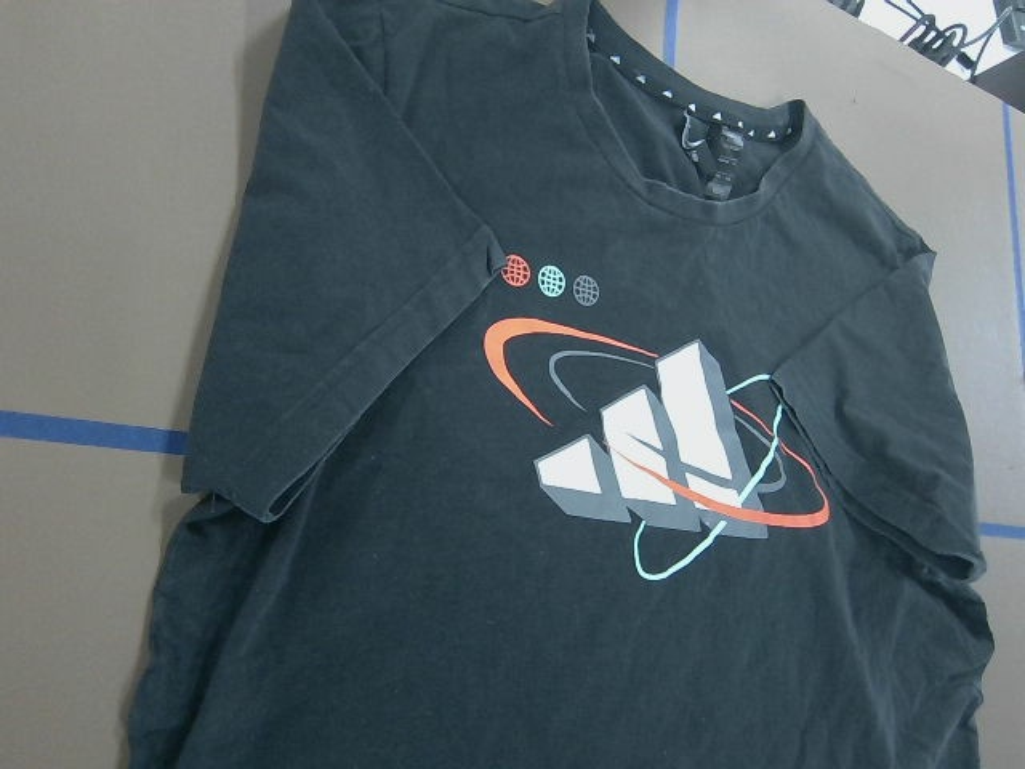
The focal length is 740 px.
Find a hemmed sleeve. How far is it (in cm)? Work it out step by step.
Location: (357, 257)
Edge pixels: (233, 240), (476, 297)
Apparent span = √((476 − 233)² + (297 − 240)²) = 250 px
Physical span ≈ 12.1 cm
Depth = focal length × physical span ÷ apparent span = 740 × 12.1 ÷ 250 = 35.8 cm
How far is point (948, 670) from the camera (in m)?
0.509
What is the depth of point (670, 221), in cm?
45.7
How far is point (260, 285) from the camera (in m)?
0.337
